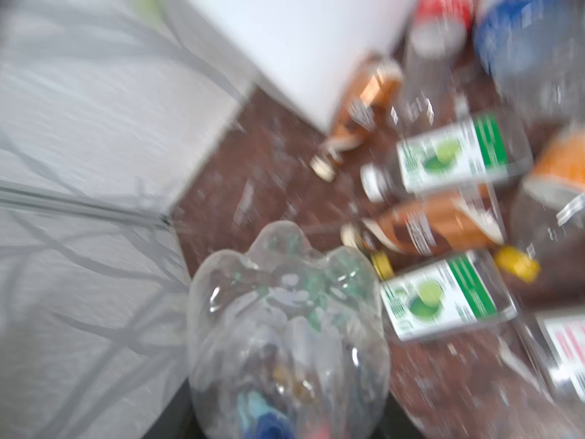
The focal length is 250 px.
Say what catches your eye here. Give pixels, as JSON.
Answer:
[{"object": "clear bottle", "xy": [287, 323]}]

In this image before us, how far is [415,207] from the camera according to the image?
0.862 feet

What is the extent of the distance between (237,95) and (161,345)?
1.736 feet

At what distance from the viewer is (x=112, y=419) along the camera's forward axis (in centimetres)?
37.1

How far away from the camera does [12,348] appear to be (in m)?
0.347

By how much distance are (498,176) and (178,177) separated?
2.130 feet

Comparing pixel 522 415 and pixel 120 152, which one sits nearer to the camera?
pixel 522 415

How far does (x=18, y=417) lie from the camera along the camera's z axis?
0.310 meters

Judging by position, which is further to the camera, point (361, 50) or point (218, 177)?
point (218, 177)

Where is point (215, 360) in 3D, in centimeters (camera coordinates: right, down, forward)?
(-2.3, 3.9, 7.2)

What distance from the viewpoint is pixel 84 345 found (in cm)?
40.7

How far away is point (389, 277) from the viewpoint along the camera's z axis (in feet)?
0.975

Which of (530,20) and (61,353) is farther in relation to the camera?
(61,353)

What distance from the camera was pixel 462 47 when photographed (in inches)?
12.32

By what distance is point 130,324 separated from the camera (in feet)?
1.573

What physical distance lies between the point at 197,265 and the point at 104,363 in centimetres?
21.8

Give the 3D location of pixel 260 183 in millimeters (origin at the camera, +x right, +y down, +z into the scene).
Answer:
(-63, -65, 471)

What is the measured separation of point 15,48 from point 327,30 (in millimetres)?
456
